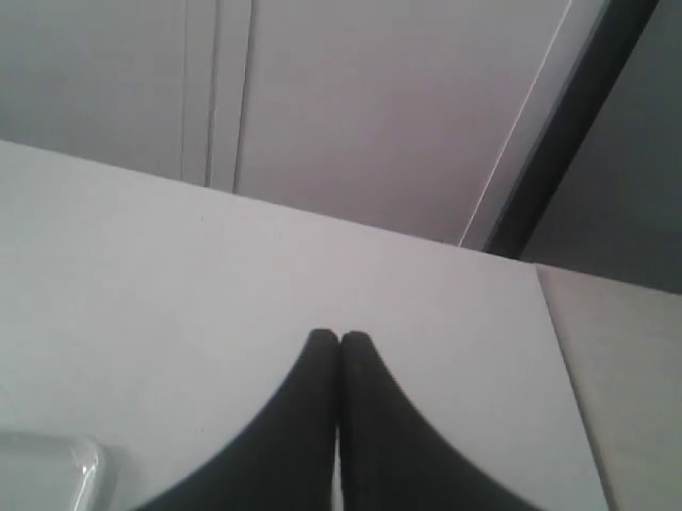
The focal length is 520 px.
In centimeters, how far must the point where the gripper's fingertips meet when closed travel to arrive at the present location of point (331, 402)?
3.0

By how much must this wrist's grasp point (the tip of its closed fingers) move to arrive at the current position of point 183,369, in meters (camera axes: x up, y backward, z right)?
(-0.093, -0.360, -0.141)

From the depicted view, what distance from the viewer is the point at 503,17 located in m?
0.795

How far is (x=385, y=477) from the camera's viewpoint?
0.214 feet

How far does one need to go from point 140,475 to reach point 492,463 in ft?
0.962

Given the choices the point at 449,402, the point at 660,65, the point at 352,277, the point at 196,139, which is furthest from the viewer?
the point at 196,139

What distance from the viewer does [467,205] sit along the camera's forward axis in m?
1.006

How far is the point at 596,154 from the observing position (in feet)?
3.030

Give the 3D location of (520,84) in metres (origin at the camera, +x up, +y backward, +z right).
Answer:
(0.241, -0.856, 0.293)

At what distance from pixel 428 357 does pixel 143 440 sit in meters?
0.282

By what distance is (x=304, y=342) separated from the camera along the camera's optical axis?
1.743 ft

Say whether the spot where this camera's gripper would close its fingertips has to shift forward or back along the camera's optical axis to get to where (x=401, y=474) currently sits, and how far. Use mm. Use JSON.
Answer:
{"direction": "back", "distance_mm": 54}

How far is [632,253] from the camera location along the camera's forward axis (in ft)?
3.327

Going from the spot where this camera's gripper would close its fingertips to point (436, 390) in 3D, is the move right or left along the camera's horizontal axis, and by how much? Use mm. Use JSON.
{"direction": "right", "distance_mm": 95}

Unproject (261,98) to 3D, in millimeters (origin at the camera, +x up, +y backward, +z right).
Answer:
(230, -901, -133)

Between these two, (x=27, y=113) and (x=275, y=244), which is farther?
(x=27, y=113)

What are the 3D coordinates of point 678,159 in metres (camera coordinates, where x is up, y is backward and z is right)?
(0.125, -0.899, 0.574)

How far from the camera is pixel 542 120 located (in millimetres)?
895

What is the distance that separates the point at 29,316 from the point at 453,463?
1.721 feet

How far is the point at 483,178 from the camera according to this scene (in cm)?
96.7

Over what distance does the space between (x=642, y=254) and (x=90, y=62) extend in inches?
41.41

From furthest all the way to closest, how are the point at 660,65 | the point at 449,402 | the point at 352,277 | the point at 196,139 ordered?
the point at 196,139 > the point at 660,65 > the point at 352,277 > the point at 449,402

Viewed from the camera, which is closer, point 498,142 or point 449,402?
point 449,402

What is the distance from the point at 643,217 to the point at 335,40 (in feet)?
2.101

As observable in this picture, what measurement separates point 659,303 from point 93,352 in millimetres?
686

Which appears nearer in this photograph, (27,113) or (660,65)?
(660,65)

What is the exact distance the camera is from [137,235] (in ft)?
2.002
